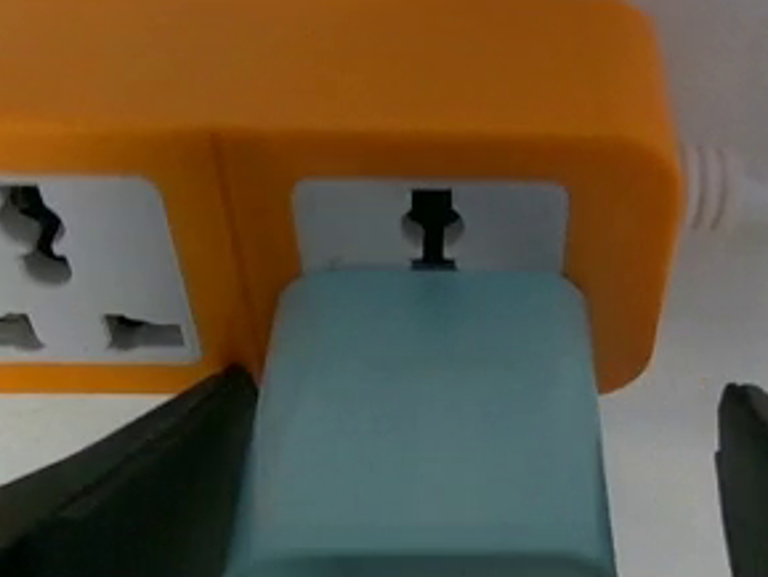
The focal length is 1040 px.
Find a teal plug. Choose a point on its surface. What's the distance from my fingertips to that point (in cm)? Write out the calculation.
Where the fingertips would meet: at (483, 401), depth ≈ 14.9 cm
Teal plug: at (423, 471), depth ≈ 11.0 cm
Ahead = object depth − fingertip depth = 11.0 − 14.9 = -3.9 cm
Right of the fingertips ≈ -0.5 cm
Down from the fingertips ≈ 0.3 cm
Straight-line distance = √(ahead² + right² + down²) = √((-3.9)² + (-0.5)² + 0.3²) = 3.9 cm
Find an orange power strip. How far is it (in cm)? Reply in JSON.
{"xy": [78, 86], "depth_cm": 11.9}
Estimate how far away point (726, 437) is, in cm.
13.9
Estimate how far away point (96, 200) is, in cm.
12.2
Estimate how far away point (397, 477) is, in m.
0.11
